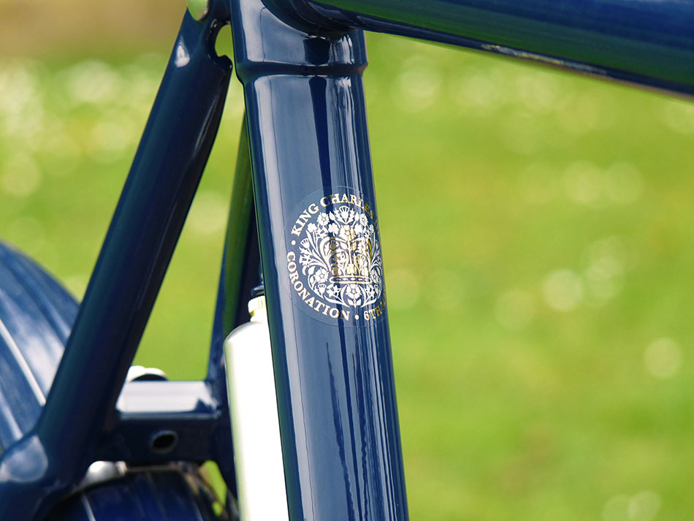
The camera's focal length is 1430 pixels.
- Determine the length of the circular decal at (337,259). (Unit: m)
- 0.034 metres
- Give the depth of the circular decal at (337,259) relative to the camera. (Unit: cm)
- 36.2 centimetres
